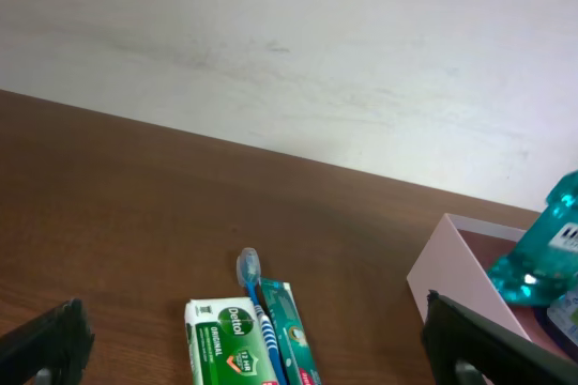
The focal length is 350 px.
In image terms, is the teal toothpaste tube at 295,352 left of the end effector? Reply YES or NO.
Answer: NO.
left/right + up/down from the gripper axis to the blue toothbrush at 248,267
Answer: Aligning the claw with the blue toothbrush at 248,267 in the tool frame takes 1.0 cm to the left and 13.7 cm down.
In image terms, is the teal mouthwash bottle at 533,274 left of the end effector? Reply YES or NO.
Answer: NO.
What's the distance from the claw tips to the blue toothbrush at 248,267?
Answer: 23.8 cm in a straight line.
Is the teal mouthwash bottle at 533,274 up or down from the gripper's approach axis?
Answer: Move down.
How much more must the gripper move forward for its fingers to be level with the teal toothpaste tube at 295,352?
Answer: Around 11.3 cm to go.
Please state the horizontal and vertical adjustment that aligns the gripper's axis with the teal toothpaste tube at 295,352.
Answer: The gripper should go 2.8 cm to the right and 15.2 cm down.
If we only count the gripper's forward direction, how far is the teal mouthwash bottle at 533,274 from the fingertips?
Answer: 18.5 cm more.
